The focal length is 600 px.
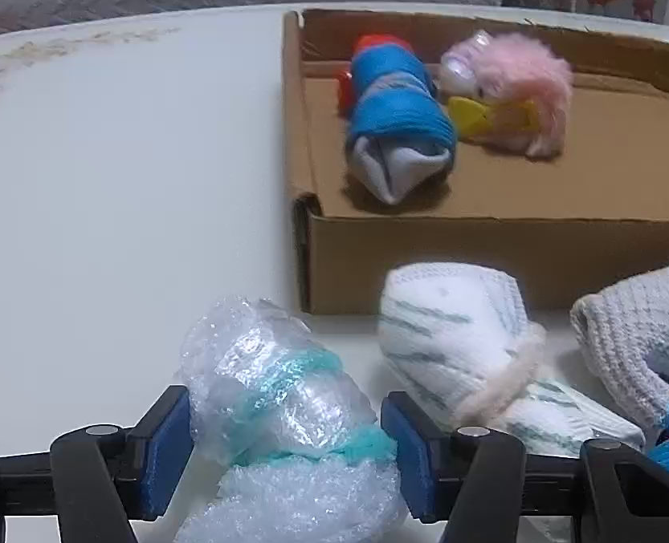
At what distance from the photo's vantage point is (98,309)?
0.22 metres

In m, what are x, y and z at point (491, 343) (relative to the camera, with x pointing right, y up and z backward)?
(0.042, -0.019, -0.155)

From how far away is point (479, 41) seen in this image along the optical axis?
0.35 m

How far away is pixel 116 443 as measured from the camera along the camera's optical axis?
0.10 metres

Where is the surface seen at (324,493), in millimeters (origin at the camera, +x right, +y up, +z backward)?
(-2, -44, -114)

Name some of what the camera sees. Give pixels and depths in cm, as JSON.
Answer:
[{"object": "blue sock roll", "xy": [394, 117], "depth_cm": 24.6}, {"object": "shallow cardboard box", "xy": [536, 261], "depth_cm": 20.2}, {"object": "pink fluffy ball", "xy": [517, 93], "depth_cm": 28.3}]

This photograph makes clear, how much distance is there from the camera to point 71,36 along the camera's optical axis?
46.8cm

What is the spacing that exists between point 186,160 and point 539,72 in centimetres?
18.8

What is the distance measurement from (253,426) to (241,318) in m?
0.03

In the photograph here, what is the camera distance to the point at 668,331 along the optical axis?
0.17 metres

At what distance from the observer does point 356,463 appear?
0.386 ft

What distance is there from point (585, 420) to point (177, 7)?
114.3 centimetres

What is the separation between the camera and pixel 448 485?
0.314 feet

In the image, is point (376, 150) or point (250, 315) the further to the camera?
point (376, 150)

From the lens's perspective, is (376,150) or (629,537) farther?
(376,150)

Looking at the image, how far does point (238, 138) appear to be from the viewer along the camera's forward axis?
1.050 feet

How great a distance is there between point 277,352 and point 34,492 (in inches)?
2.43

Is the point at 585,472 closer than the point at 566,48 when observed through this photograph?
Yes
